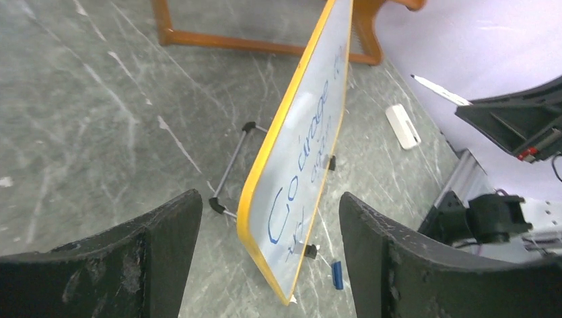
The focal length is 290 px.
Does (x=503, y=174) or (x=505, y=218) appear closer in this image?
(x=505, y=218)

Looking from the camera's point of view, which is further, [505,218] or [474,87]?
[474,87]

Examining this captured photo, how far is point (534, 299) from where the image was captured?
0.04 meters

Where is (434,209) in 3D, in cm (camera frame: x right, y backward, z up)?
(33.6, -63.0, -11.0)

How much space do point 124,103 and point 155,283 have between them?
356 millimetres

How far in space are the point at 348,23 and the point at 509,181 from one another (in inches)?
27.03

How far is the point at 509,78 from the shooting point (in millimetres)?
651

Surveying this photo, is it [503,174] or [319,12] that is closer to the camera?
[319,12]

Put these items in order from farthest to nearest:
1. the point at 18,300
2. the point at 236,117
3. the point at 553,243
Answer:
the point at 553,243
the point at 236,117
the point at 18,300

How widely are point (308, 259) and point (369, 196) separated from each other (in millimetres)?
186

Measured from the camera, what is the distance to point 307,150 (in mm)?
291

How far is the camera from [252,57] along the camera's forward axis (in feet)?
1.73

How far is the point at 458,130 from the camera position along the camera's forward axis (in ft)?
2.57

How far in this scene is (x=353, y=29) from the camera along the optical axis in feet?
2.37

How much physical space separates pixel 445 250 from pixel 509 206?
1.871 ft

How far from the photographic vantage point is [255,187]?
0.16 m

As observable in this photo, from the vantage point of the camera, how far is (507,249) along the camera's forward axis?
69.2cm

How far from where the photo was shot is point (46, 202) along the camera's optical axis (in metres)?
0.31

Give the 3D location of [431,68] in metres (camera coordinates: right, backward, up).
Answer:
(0.392, -0.749, 0.236)

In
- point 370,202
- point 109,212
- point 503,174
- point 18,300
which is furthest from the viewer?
point 503,174

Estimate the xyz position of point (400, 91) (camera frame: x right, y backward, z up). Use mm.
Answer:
(301, -730, 171)

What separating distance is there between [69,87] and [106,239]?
14.47 inches

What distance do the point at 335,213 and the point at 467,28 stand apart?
54.0 centimetres
